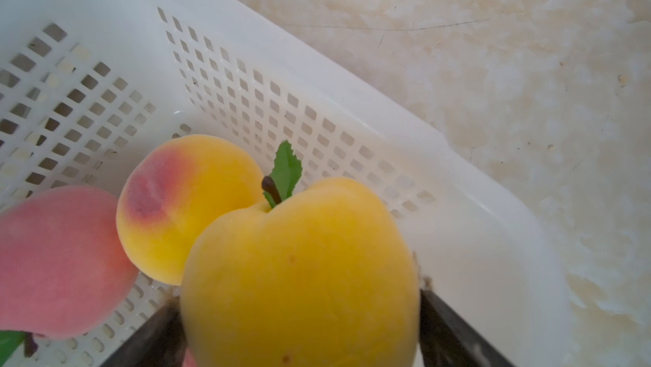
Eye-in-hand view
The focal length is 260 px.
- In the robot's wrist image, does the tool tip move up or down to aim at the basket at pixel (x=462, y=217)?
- I'd say up.
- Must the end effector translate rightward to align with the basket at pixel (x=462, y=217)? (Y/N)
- Y
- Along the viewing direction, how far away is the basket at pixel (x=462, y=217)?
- Close to 10.9 centimeters.
